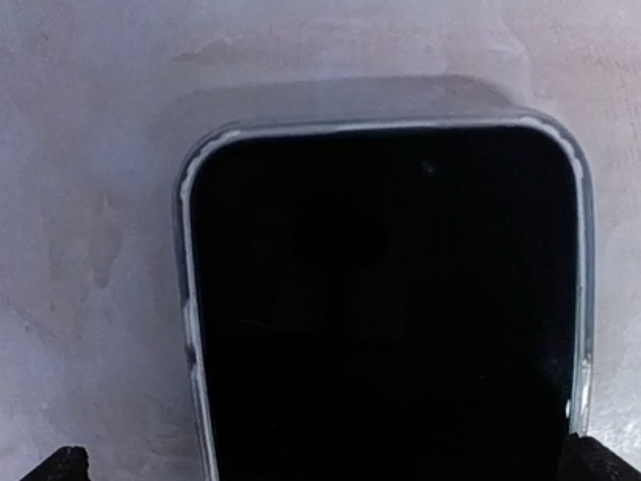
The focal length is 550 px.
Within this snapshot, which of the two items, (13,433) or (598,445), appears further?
(13,433)

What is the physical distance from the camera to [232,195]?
0.316ft

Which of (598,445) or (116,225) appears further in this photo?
(116,225)

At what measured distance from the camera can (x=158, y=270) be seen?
0.358 ft

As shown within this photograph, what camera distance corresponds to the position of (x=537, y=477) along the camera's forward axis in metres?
0.10

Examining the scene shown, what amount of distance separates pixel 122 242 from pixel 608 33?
0.11 m

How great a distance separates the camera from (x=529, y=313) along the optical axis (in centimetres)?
9.7

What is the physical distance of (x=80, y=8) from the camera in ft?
0.34

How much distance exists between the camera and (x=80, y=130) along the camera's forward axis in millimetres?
107

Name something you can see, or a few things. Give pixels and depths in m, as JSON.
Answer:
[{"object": "cased phone", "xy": [388, 347], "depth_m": 0.099}, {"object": "desk", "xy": [52, 19], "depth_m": 0.105}]

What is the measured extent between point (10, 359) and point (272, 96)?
3.34 inches

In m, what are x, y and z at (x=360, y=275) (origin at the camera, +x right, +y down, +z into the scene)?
(0.007, 0.006, 0.098)

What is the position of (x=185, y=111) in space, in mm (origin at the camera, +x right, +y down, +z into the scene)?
(-27, -25, 106)

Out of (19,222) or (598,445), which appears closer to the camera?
(598,445)

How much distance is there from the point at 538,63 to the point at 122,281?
3.79 inches

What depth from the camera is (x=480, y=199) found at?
9.5 cm

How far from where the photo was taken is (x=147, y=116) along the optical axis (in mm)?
106
